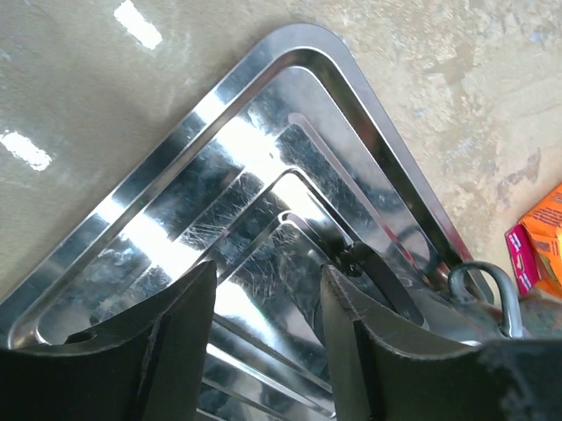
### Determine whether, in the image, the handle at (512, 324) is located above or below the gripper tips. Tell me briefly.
In the image, the handle at (512, 324) is below the gripper tips.

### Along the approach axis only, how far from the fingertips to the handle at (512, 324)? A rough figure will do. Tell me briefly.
The handle at (512, 324): 2 centimeters.

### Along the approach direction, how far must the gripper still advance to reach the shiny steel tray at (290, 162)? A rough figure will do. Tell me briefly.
About 8 centimeters.

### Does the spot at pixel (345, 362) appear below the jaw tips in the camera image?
Yes.

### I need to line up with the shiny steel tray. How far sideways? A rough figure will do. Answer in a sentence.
My estimate is 1 centimeter to the right.

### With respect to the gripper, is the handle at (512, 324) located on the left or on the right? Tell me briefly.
Easy: right.

